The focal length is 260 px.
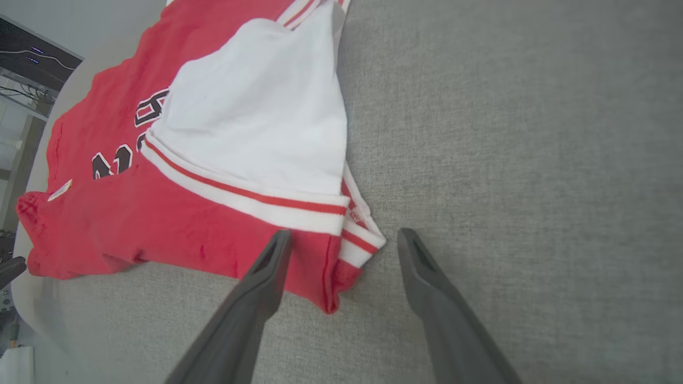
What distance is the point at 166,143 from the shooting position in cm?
17.1

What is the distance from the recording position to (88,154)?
25.7cm

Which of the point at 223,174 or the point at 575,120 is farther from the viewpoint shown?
the point at 223,174

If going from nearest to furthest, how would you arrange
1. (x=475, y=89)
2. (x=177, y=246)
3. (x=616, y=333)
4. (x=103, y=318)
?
(x=616, y=333) → (x=475, y=89) → (x=177, y=246) → (x=103, y=318)

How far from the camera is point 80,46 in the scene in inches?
27.07

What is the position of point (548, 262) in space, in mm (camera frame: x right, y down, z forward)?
(68, 16, 85)

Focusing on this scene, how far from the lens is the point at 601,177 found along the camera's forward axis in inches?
3.21

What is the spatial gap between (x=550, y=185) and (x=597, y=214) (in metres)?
0.016

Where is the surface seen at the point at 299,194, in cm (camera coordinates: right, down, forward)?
(-2.0, -0.9, 12.4)

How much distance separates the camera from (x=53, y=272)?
251 millimetres

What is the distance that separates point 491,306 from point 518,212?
35mm

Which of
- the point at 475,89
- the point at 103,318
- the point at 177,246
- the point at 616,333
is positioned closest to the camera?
the point at 616,333

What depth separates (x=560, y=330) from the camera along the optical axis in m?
0.080

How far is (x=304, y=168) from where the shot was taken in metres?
0.127

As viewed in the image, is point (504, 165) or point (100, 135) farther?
point (100, 135)

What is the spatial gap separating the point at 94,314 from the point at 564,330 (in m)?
0.334

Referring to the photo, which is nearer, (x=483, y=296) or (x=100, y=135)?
(x=483, y=296)

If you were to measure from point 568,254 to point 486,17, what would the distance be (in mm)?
107

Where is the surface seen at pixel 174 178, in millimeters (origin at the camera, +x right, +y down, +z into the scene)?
(-108, -22, 167)

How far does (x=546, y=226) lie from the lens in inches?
3.43

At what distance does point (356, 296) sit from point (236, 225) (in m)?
0.073

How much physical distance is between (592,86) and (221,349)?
0.140m

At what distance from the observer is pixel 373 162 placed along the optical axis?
0.128 m
